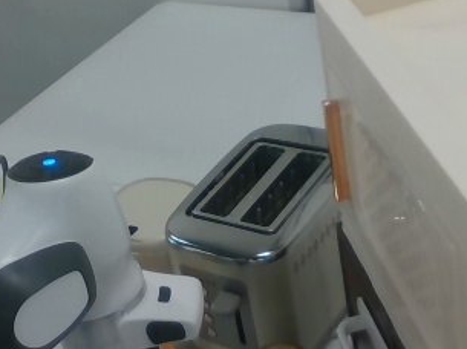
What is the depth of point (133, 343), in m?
0.776
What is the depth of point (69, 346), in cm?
78.8
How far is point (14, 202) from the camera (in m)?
0.710
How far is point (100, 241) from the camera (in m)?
0.734
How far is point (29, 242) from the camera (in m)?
0.697
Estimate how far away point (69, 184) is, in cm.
71.0
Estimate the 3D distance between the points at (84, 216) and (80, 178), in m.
0.030
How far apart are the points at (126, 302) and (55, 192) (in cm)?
12.4
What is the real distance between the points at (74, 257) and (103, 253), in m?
0.036
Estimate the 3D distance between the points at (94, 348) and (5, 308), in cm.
12.9
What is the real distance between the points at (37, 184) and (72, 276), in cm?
7.5
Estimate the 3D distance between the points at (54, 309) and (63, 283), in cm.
2.1
